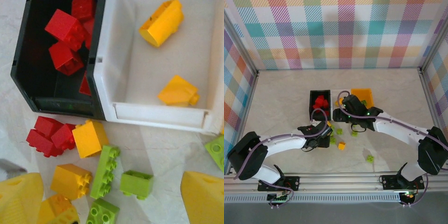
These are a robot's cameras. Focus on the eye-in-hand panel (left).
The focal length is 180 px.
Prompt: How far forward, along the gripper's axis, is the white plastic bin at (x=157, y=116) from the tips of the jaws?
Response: Roughly 10.5 cm

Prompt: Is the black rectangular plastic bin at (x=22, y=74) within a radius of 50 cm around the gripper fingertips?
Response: Yes

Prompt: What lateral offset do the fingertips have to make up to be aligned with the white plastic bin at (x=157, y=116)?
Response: Right: 5.0 cm

